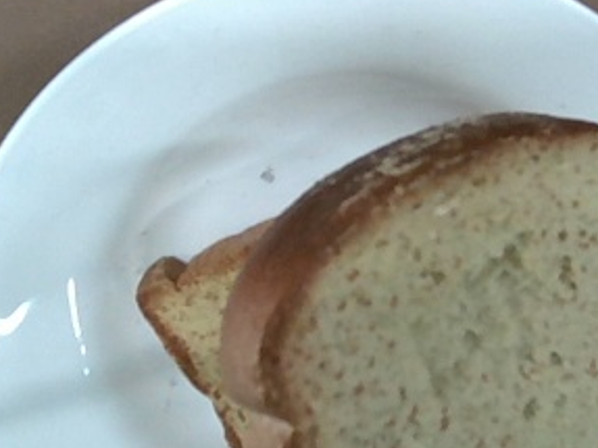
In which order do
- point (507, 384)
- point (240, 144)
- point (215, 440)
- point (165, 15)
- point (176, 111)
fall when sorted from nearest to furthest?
point (507, 384), point (165, 15), point (176, 111), point (240, 144), point (215, 440)

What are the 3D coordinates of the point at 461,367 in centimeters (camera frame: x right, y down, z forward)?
(3.0, 2.7, 14.8)

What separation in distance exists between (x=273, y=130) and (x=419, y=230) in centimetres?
10.2

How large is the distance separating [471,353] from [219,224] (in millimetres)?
114

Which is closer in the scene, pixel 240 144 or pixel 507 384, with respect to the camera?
pixel 507 384

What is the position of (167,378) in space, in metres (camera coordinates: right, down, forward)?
(-0.041, 0.049, 0.259)

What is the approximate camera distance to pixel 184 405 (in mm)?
263

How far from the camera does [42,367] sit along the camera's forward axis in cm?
23.4

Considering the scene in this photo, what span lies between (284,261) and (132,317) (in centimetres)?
12.3

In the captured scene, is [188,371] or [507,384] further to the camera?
[188,371]

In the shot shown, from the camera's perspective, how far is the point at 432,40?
0.674 ft

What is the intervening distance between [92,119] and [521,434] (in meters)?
0.125

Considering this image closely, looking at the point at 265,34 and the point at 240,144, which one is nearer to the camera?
the point at 265,34

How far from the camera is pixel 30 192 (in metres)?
0.209

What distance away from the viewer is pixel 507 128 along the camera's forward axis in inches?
5.76

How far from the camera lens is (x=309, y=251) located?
0.435 feet

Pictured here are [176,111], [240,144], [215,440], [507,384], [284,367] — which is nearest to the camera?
[284,367]

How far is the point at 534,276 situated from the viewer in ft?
0.496

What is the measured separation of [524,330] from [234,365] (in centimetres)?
5.6

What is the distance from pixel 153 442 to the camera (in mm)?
257

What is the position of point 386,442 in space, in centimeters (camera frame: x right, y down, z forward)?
(1.6, 3.9, 14.4)

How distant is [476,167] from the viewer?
14.0 centimetres

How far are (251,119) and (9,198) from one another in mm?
65
